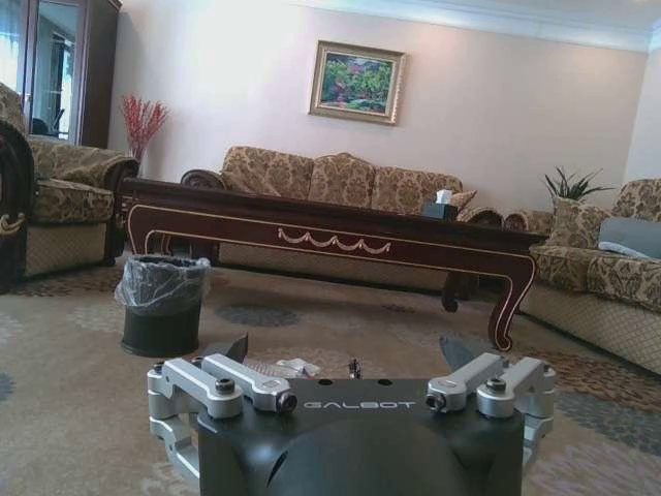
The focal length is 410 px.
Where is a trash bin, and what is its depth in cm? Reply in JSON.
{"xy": [161, 289], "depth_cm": 110.5}
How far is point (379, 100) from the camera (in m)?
3.563
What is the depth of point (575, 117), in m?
3.594
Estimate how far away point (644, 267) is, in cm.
150.2
